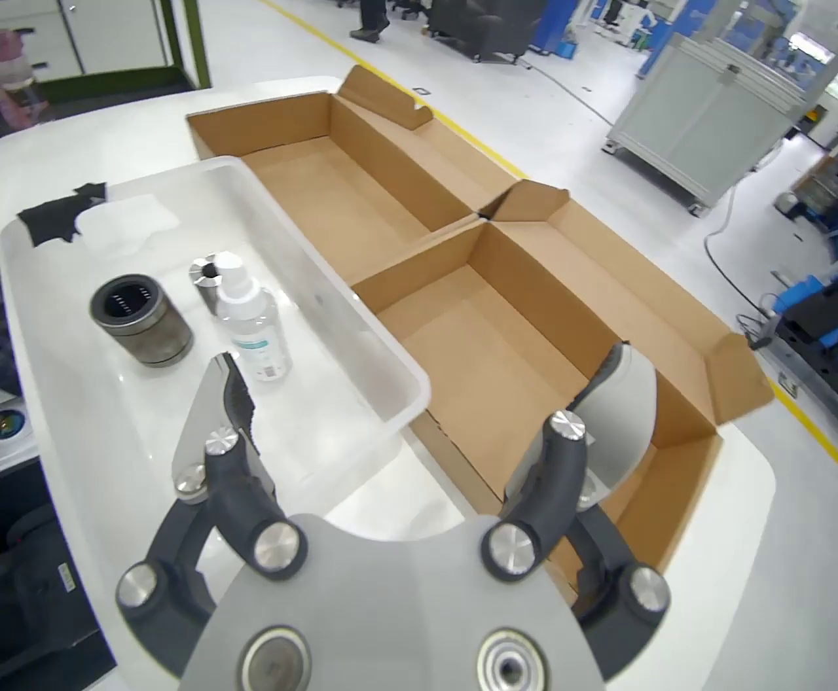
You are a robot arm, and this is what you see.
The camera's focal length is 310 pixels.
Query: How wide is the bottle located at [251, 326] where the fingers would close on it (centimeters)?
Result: About 3.9 cm, judging by the image.
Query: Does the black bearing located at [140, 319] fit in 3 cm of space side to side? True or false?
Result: false
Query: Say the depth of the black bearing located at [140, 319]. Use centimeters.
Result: Approximately 22.7 cm.
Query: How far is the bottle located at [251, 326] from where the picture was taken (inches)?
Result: Looks like 8.4 in.
